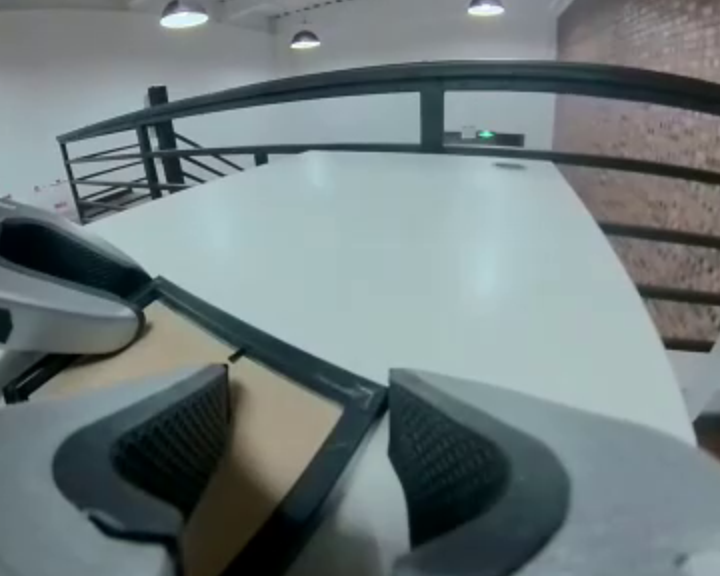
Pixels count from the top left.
Query: Which is farther out, point x=567, y=91 or point x=125, y=373?
Result: Point x=567, y=91 is farther.
Query: Less than 7.3 ft from the camera: is that where point x=535, y=117 is? Reply YES or NO.
Result: NO
Query: How far is point x=49, y=171 from where the picture was taken?
Result: Around 7.2 ft.
